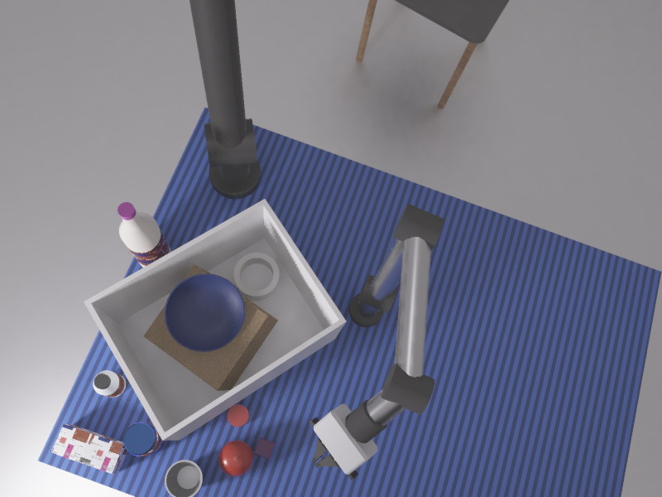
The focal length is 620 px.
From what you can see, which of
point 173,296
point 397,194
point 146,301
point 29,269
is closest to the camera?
point 173,296

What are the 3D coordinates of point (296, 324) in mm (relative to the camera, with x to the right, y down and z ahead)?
(-78, 173, 1412)

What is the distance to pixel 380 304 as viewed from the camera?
124.4cm

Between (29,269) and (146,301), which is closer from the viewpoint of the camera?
(146,301)

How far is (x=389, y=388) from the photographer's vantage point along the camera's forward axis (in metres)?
0.935

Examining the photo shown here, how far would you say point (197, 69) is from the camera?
2423mm

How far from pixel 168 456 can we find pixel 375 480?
1.455 feet

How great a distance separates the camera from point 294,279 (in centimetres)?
140.9

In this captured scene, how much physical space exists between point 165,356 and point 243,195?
411mm

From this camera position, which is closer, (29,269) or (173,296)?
(173,296)

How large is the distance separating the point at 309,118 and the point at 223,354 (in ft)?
4.529

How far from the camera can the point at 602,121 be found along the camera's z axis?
2.528m

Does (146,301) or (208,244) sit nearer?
(208,244)

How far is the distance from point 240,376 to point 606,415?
84.0cm

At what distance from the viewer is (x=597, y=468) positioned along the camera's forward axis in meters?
1.383

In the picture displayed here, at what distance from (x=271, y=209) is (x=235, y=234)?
11.0cm

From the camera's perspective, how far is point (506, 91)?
2.526 metres

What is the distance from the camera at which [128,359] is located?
3.987 feet

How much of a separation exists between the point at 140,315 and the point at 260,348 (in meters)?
0.278

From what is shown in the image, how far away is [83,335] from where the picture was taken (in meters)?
2.087

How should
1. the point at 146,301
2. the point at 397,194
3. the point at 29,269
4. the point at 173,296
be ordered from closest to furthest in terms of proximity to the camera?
the point at 173,296
the point at 146,301
the point at 397,194
the point at 29,269

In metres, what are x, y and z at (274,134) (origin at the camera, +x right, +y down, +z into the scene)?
(-0.142, -0.285, 1.549)

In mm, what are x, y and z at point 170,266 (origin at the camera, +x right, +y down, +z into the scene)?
(-325, 36, 1249)
